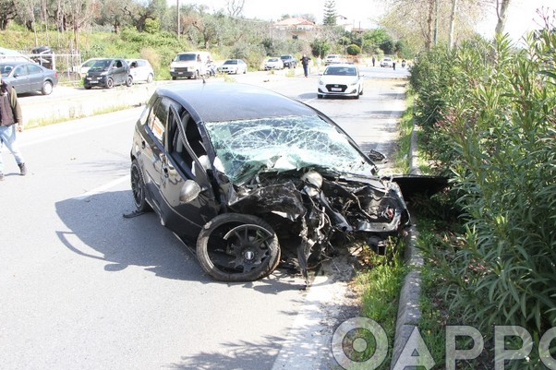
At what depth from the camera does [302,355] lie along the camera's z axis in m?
4.02

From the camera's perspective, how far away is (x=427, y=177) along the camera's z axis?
6067 millimetres

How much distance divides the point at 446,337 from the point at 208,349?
5.61 ft

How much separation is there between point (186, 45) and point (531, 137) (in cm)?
5073

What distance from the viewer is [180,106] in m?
6.35

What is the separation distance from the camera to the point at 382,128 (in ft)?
50.9

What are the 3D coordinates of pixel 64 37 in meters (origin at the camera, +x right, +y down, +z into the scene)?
(-17.48, -12.10, 45.48)

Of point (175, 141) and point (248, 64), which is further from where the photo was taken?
point (248, 64)

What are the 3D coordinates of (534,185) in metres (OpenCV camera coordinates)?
(1.34, 0.00, 2.82)

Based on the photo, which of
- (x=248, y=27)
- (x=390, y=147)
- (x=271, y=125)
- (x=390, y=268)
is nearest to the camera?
(x=390, y=268)

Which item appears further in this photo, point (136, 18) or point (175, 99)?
point (136, 18)

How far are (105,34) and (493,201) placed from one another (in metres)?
53.7

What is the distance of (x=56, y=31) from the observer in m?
47.2

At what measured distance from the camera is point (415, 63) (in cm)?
2215

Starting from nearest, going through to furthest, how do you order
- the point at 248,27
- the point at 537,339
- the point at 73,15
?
the point at 537,339
the point at 73,15
the point at 248,27

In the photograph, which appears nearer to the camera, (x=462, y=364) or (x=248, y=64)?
(x=462, y=364)

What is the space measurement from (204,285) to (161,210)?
116 centimetres

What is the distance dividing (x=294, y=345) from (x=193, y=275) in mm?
1556

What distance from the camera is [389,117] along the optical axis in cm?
1828

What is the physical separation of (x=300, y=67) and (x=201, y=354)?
58682 millimetres

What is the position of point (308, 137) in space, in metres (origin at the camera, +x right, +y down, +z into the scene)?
(0.34, -0.52, 6.03)

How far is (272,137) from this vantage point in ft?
19.3

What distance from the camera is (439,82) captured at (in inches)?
378
